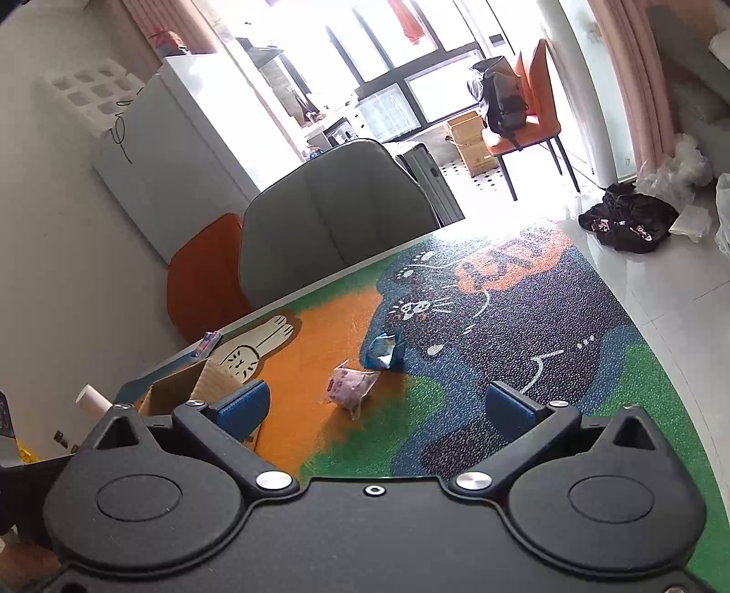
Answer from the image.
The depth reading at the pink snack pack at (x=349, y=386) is 32.1 cm.
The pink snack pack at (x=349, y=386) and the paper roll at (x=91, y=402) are 55.1 cm apart.
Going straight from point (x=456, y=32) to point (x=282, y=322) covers 306.7 cm.
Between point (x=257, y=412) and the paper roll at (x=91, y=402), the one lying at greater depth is the paper roll at (x=91, y=402).
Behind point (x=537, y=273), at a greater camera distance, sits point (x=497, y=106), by 111.9 cm.
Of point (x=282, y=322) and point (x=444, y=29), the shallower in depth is point (x=282, y=322).
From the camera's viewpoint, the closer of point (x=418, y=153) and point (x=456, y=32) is point (x=418, y=153).
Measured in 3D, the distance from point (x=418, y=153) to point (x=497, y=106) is 72.8 cm.
